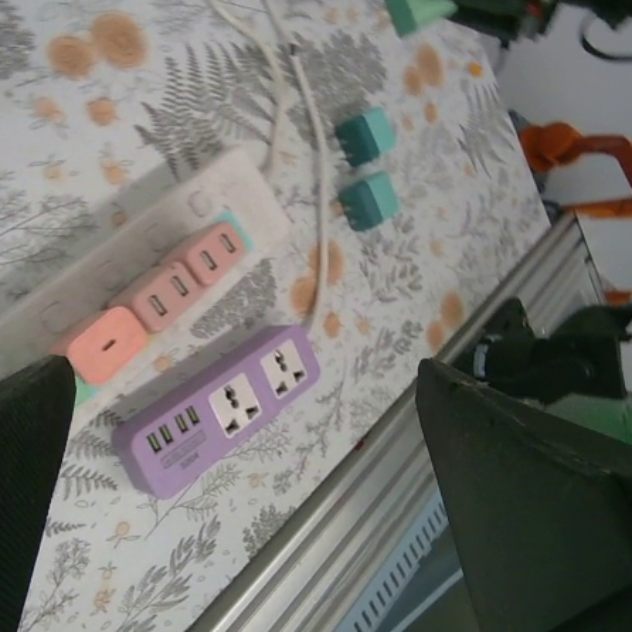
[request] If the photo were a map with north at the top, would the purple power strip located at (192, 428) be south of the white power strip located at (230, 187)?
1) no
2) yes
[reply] 2
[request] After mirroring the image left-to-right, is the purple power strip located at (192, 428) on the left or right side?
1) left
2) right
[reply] 2
